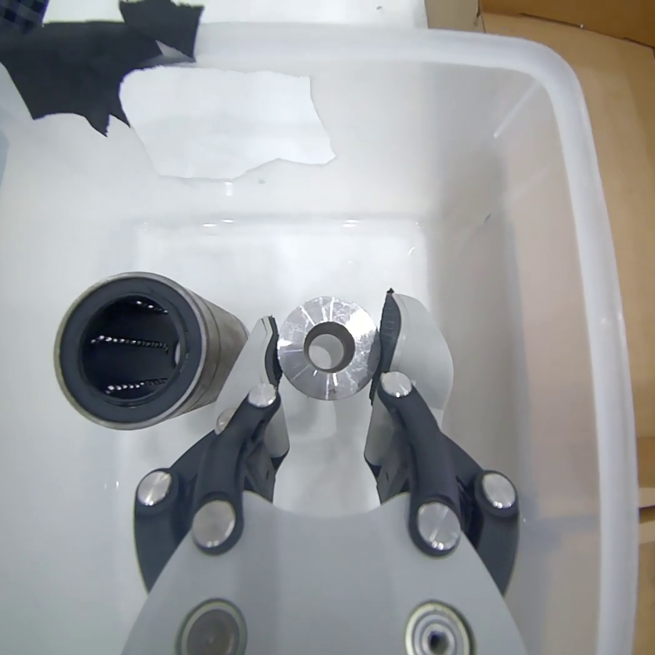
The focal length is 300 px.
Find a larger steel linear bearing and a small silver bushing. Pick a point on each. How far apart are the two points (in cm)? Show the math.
Larger steel linear bearing: at (212, 345), depth ≈ 10.0 cm
Small silver bushing: at (356, 332), depth ≈ 11.3 cm
Gap in the image plane ≈ 4.9 cm
Depth gap = 11.3 - 10.0 = 1.3 cm
Distance = √(gap in the image plane² + depth gap²) = √(4.9² + 1.3²) = 5.1 cm
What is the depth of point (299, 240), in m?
0.175
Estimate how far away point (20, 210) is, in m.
0.105
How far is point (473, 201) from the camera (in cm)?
13.1
